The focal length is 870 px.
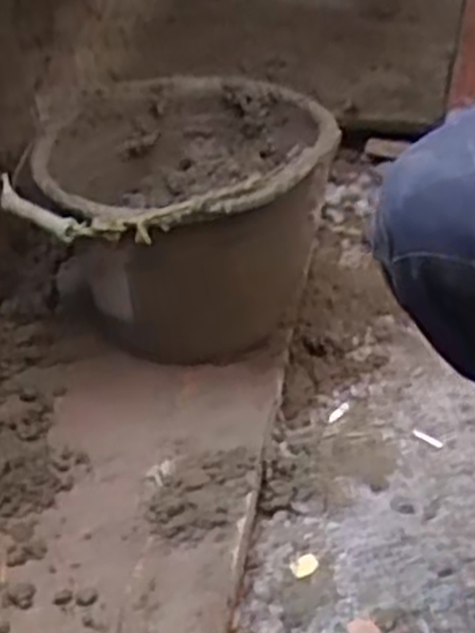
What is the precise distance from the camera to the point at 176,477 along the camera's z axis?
2.399 feet

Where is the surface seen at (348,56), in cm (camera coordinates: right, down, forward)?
(18.6, -43.6, 146.8)

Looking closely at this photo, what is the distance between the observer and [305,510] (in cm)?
74.7

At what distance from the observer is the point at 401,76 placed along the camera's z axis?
1.479 metres

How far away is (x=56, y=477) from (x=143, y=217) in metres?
0.231

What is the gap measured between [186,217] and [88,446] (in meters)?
0.225

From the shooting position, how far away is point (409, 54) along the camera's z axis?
1.502m

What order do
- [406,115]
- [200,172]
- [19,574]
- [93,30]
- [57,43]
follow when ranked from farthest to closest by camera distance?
[406,115] > [93,30] > [57,43] > [200,172] > [19,574]

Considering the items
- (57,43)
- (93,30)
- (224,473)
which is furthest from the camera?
(93,30)

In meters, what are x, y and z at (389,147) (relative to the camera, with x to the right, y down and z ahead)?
(0.234, -0.261, 1.360)

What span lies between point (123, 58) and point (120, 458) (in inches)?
28.65

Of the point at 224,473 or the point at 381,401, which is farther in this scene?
the point at 381,401

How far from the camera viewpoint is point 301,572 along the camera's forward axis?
71.0 cm

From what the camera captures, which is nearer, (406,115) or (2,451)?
(2,451)

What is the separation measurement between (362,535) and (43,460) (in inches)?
10.92

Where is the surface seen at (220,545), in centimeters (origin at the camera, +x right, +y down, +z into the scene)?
(-1.3, 17.8, 67.3)

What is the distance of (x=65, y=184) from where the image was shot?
830 mm

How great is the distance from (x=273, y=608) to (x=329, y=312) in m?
0.411

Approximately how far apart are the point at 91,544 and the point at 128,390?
20.0 centimetres

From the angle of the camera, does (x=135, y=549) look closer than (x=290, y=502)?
Yes

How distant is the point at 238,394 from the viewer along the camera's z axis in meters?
0.827

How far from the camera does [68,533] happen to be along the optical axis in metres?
0.682

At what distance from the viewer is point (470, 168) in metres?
0.427
